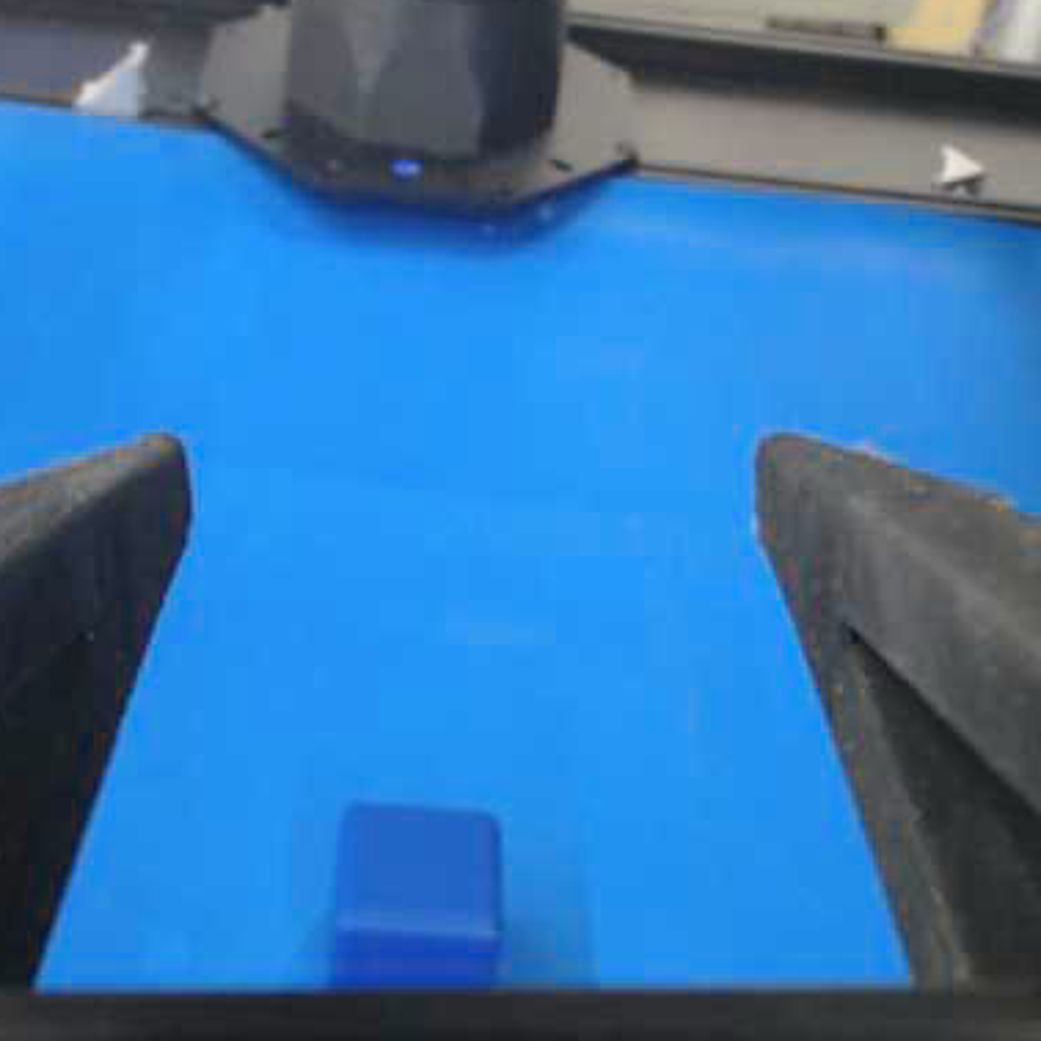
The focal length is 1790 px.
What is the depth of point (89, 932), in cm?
45.2
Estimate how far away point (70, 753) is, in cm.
13.3
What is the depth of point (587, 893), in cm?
48.4
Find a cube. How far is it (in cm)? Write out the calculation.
Pixel: (414, 893)
Edge pixels: (334, 896), (499, 896)
Apparent size = 499 - 334 = 165 px
Actual size: about 3.9 cm
Distance = focal length * actual size / apparent size = 1790 * 3.9 / 165 = 42.3 cm
